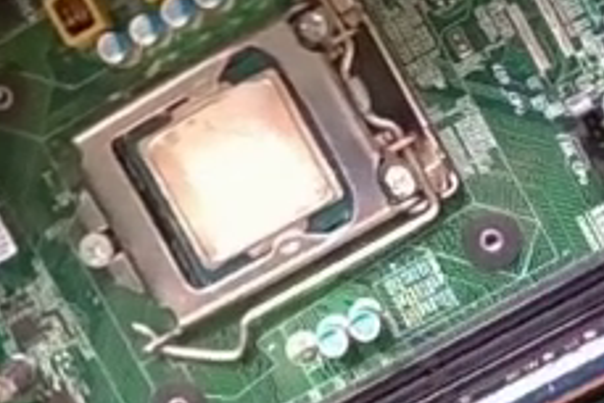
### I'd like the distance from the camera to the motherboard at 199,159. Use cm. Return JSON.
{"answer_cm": 21.1}

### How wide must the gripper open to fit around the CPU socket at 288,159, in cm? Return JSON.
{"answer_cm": 5.0}

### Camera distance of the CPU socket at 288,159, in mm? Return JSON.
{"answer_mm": 210}

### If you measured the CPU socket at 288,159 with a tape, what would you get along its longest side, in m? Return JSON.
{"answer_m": 0.072}

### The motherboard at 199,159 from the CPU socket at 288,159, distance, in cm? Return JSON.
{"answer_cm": 1.8}

